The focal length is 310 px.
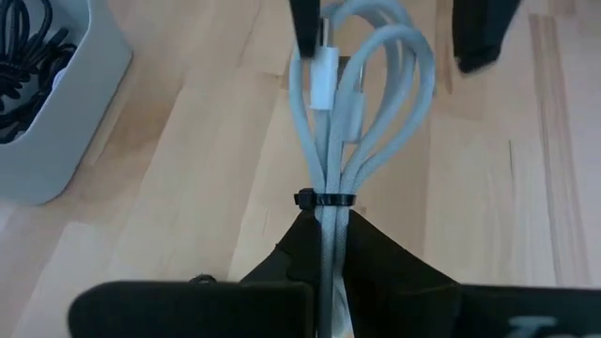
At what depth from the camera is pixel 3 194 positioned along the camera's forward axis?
0.739 ft

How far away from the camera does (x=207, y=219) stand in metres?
0.249

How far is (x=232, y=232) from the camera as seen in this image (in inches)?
9.63

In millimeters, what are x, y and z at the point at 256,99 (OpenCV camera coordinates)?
(-45, -70, 293)

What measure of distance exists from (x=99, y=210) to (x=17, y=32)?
0.573ft

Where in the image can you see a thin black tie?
(324, 199)

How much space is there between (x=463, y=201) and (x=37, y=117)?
0.335 meters

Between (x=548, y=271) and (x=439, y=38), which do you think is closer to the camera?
(x=548, y=271)

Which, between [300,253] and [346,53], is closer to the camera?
[300,253]

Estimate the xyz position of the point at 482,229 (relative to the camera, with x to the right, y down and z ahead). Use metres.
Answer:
(0.141, 0.045, 0.238)

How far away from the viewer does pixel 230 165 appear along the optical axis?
267 mm

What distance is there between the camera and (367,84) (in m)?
0.287

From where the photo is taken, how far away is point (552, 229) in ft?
0.771

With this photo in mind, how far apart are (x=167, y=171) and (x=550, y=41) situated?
0.388m

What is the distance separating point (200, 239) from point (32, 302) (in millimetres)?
132

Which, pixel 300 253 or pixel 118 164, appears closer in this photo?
pixel 300 253

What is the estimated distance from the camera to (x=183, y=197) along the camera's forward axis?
258mm

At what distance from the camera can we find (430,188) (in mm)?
252
